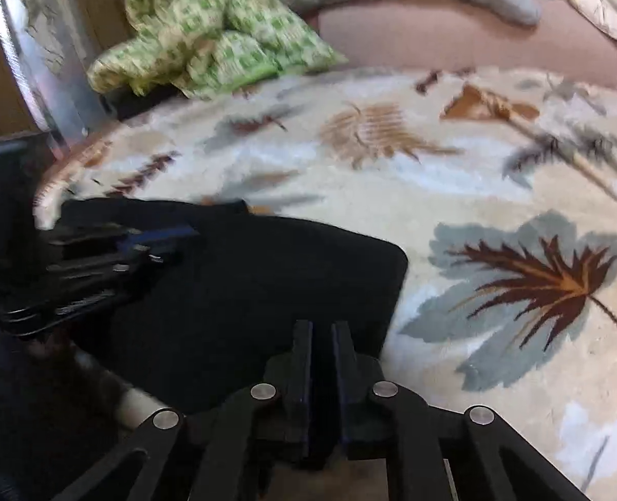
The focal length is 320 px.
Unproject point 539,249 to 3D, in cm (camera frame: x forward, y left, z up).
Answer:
(16.4, -14.8, 0.0)

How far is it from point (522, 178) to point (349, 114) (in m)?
0.23

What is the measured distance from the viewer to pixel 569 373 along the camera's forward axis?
0.11 m

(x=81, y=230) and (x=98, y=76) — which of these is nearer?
(x=81, y=230)

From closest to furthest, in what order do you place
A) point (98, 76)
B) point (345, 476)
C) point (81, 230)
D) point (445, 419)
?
point (445, 419)
point (345, 476)
point (81, 230)
point (98, 76)

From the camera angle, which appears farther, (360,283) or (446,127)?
(446,127)

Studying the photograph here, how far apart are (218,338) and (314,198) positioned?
5.53 inches

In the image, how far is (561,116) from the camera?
262mm

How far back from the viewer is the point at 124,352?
0.543 feet

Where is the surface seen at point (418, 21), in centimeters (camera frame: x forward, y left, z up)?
(45.5, -20.6, 43.3)

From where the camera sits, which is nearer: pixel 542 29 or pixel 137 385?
pixel 137 385

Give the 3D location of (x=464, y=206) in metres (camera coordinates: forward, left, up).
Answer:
(0.208, -0.113, 0.032)

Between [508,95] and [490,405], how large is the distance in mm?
407

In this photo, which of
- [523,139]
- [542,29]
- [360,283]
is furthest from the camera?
[542,29]

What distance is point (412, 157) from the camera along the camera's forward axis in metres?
0.27

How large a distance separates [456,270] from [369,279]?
0.177 ft

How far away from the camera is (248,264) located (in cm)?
18.8

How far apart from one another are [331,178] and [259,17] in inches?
19.55

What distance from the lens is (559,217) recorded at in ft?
0.58

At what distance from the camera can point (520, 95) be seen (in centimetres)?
32.7

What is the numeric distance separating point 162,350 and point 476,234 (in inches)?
8.14

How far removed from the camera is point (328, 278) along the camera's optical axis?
0.17 meters

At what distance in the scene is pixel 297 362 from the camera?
0.09m
